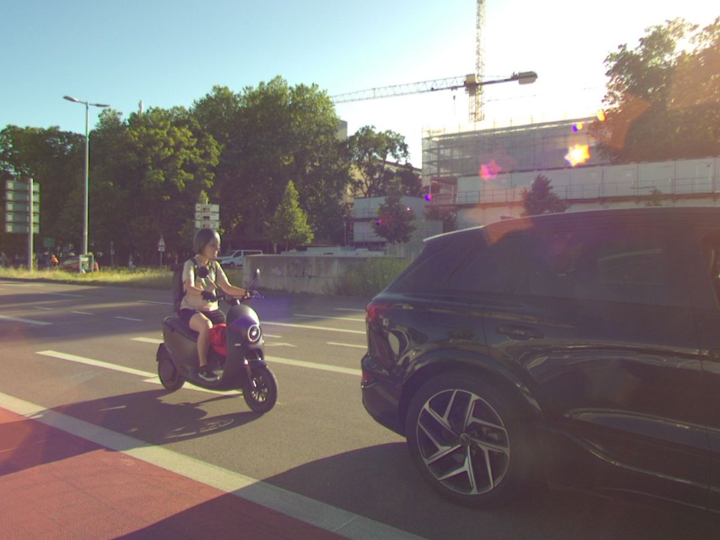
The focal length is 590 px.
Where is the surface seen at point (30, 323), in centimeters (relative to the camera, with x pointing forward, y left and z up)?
(1188, 687, -109)

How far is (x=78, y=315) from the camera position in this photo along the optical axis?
13450 mm

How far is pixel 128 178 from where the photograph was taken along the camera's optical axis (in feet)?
211

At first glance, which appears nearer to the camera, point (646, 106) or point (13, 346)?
point (13, 346)

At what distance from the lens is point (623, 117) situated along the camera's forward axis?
2389 inches

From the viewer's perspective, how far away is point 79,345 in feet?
29.9

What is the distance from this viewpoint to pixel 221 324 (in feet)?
19.1

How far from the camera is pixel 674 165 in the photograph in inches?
1776

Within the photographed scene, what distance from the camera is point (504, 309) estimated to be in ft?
10.6

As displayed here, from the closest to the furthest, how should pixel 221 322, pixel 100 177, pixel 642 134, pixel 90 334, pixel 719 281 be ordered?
pixel 719 281, pixel 221 322, pixel 90 334, pixel 642 134, pixel 100 177

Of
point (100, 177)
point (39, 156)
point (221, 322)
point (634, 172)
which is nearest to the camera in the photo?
point (221, 322)

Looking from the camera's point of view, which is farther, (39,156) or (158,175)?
(39,156)

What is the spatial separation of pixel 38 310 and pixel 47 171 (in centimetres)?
6552

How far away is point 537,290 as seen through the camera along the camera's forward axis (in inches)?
129

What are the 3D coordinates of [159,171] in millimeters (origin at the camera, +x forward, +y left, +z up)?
(61599, 21589, 10285)

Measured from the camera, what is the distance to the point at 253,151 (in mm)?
76726

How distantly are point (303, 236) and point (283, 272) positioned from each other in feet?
75.0

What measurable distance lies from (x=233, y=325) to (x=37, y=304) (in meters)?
13.2

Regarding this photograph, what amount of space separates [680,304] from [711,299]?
136 mm

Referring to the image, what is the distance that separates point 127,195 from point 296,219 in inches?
1207

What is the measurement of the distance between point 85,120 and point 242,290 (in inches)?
1028

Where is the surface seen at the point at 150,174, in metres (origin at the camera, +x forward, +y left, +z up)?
(57.70, 21.10, 9.30)

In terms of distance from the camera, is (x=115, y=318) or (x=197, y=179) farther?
(x=197, y=179)
